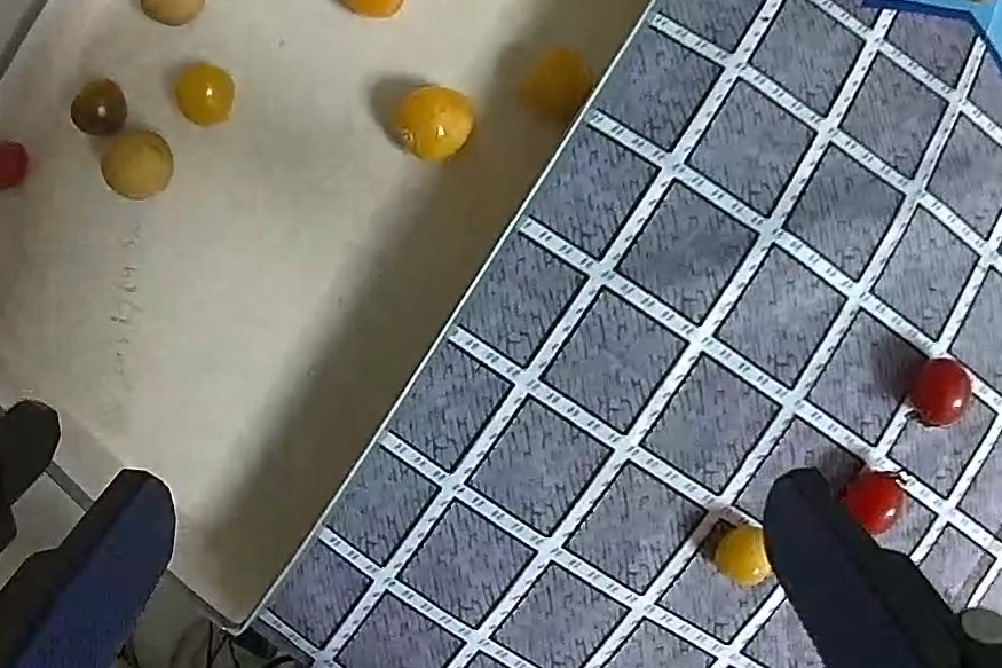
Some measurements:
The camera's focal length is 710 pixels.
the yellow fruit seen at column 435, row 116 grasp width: 2.5cm
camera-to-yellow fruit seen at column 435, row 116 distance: 21.2cm
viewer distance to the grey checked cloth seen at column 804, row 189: 21.5cm
